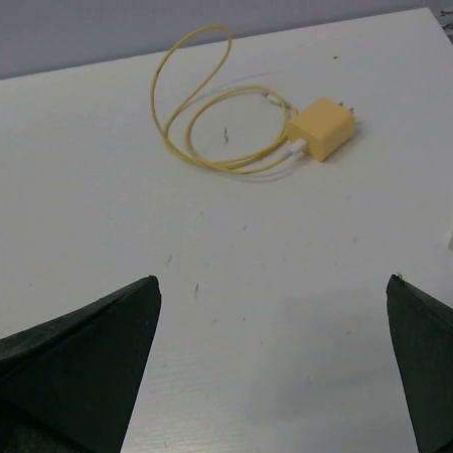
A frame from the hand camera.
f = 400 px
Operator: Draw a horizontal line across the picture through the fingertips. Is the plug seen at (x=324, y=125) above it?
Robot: Yes.
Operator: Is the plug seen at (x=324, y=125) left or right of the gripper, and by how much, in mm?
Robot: Should be 36 mm to the right.
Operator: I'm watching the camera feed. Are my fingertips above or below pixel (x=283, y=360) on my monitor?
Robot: The fingertips appear above pixel (x=283, y=360) in the picture.
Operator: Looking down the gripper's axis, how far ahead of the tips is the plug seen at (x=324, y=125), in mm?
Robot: That'd be 199 mm.
